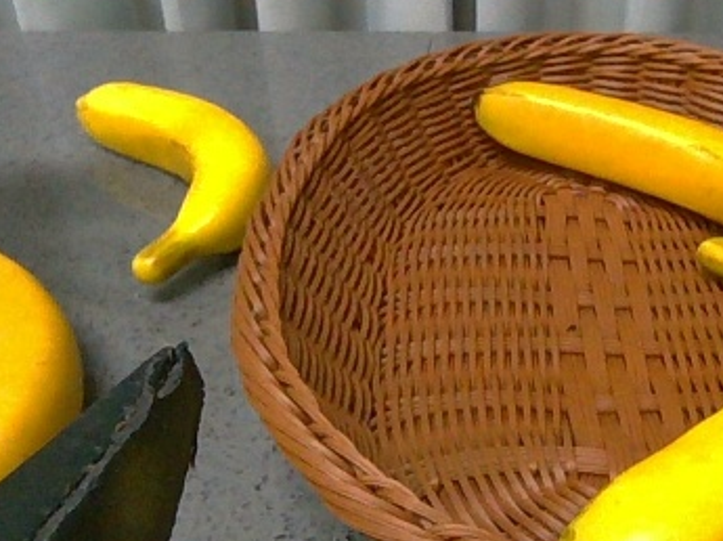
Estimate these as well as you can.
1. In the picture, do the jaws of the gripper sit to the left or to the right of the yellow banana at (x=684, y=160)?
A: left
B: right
A
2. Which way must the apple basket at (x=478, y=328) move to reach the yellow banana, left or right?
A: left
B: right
B
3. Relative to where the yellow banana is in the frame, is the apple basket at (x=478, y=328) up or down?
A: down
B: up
A
